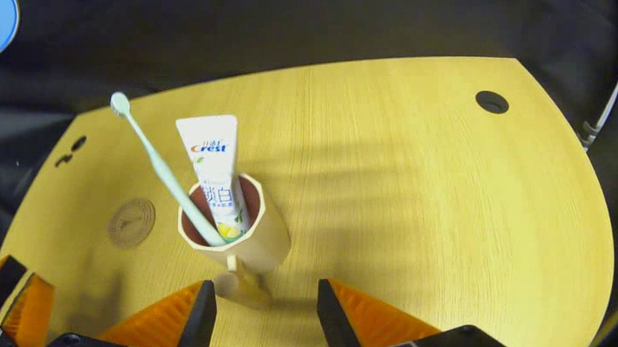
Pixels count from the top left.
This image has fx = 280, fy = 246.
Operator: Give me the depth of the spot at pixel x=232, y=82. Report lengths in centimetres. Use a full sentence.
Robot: In camera coordinates, the spot at pixel x=232, y=82 has a depth of 51.6 cm.
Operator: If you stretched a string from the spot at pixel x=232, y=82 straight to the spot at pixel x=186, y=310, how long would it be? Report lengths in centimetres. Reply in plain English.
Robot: Straight-line distance, the spot at pixel x=232, y=82 to the spot at pixel x=186, y=310: 50.9 cm.
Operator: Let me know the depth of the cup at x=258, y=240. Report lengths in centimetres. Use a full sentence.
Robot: The cup at x=258, y=240 lies at roughly 20.7 cm from the camera.
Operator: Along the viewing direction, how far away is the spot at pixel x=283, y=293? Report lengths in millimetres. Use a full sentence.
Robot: In this image, the depth of the spot at pixel x=283, y=293 is roughly 250 mm.
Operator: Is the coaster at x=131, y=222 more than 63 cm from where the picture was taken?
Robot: No.
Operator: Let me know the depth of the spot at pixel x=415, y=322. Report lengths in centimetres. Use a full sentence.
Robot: The estimated depth of the spot at pixel x=415, y=322 from the camera is 9.6 cm.
